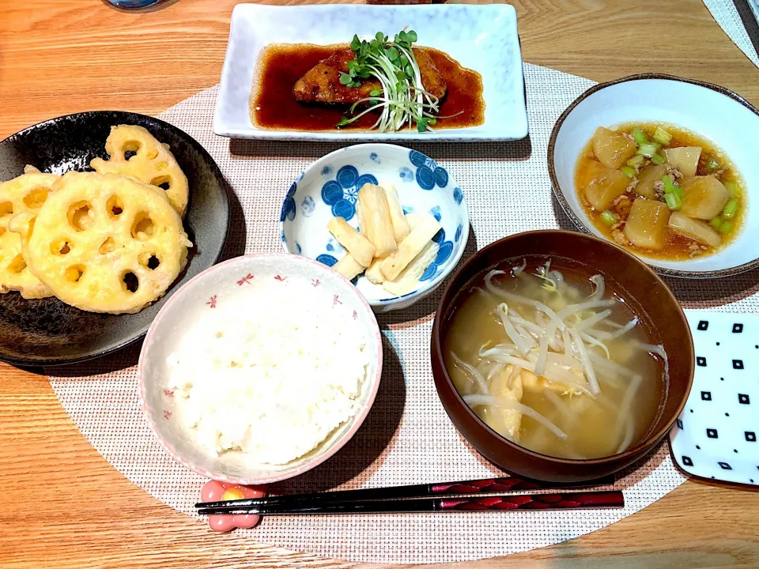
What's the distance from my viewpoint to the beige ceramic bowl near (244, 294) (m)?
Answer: 0.327 m.
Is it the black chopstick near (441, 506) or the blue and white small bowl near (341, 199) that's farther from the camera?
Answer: The blue and white small bowl.
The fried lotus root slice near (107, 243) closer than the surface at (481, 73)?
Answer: Yes.
